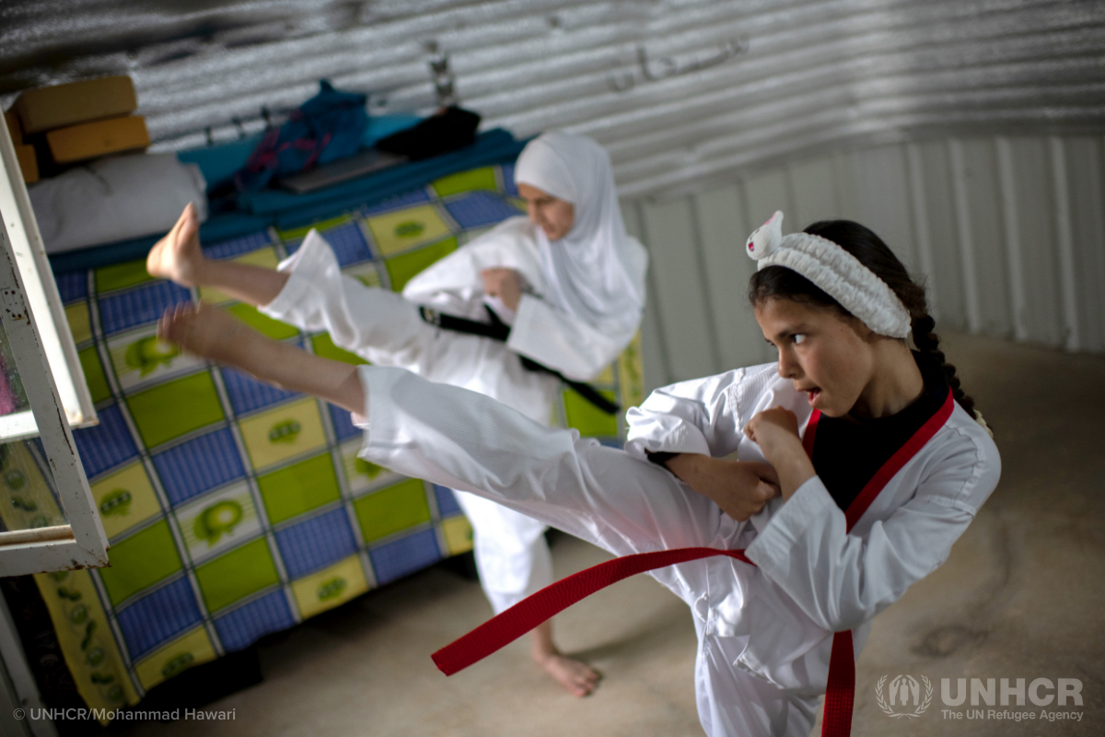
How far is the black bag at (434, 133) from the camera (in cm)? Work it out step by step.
Edge pixels: (387, 152), (476, 113)
Physical size ≈ 34.6 cm
Size in the image = √((476 - 387)² + (152 - 113)²) = 97 px
Focal length ≈ 820 px
Depth = focal length × physical size / size in the image = 820 × 34.6 / 97 = 292.5 cm
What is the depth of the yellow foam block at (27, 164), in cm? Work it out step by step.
Edge pixels: (22, 144), (34, 182)
Physical size ≈ 11.5 cm
Size in the image = √((34 - 22)² + (182 - 144)²) = 40 px
Depth = focal length × physical size / size in the image = 820 × 11.5 / 40 = 235.8 cm
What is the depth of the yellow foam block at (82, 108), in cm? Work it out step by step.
Edge pixels: (16, 113), (134, 89)
Physical size ≈ 35.8 cm
Size in the image = √((134 - 16)² + (113 - 89)²) = 120 px
Depth = focal length × physical size / size in the image = 820 × 35.8 / 120 = 244.6 cm
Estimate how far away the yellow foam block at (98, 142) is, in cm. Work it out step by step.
Edge pixels: (49, 148), (147, 128)
Physical size ≈ 30.3 cm
Size in the image = √((147 - 49)² + (148 - 128)²) = 100 px
Depth = focal length × physical size / size in the image = 820 × 30.3 / 100 = 248.5 cm
